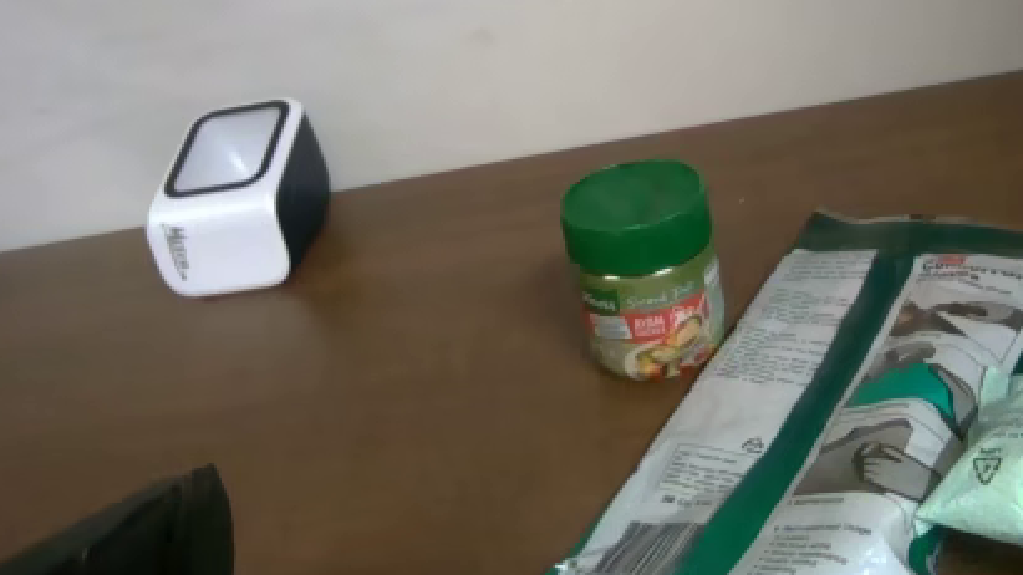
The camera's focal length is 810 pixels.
Q: Can you estimate how long the green-lidded jar is?
(1) 97 mm
(2) 212 mm
(3) 45 mm
A: (1)
Q: The green-lidded jar less wide than 80 mm?
(1) No
(2) Yes
A: (2)
Q: What is the Euclidean distance between the green-lidded jar seen at [633, 210] and the packet seen at [750, 568]?
(1) 89 mm
(2) 154 mm
A: (2)
Q: Estimate depth: the packet seen at [750, 568].
(1) 368 mm
(2) 242 mm
A: (2)
